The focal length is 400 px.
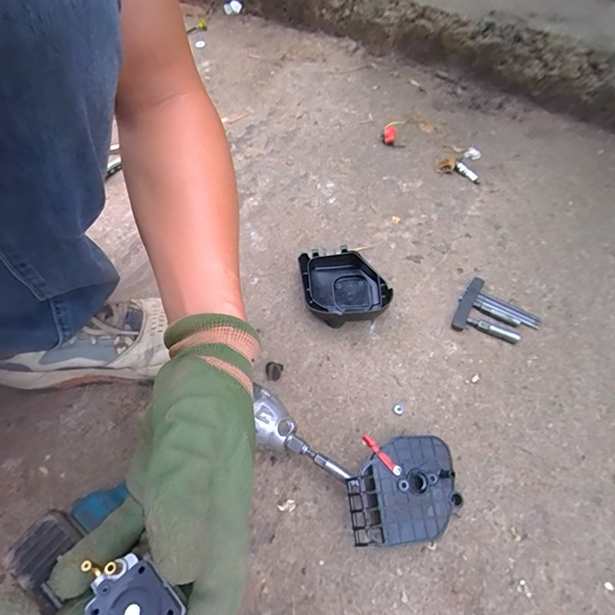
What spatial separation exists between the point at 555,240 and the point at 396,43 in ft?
2.039

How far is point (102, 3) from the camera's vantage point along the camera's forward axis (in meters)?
0.186

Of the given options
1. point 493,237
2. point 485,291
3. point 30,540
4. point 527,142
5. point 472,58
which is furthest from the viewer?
point 472,58

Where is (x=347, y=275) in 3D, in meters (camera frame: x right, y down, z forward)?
(0.056, -0.044, 0.555)

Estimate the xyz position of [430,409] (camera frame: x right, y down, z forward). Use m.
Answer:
(0.139, 0.116, 0.448)

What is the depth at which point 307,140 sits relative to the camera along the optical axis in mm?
767

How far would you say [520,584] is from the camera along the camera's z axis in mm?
355

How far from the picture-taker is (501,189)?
0.652 m

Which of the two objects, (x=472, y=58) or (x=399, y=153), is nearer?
(x=399, y=153)

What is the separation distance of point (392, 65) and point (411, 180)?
0.417 metres

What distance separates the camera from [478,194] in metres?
0.643

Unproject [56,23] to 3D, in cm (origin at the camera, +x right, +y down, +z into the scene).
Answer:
(-11.0, -12.4, 17.3)

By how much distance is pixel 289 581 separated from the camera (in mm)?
366

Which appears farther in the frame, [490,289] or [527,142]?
[527,142]

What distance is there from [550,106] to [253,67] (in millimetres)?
633

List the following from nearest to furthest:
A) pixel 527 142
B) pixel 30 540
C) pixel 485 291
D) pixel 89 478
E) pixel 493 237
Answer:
pixel 30 540 < pixel 89 478 < pixel 485 291 < pixel 493 237 < pixel 527 142

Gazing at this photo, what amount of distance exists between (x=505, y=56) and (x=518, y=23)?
0.174ft

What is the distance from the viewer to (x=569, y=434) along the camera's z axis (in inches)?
16.77

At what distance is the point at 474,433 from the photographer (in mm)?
431

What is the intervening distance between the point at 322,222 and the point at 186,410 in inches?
19.43

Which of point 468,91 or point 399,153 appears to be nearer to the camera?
point 399,153

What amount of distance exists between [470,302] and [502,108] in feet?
1.590

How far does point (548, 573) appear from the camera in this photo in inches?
14.08
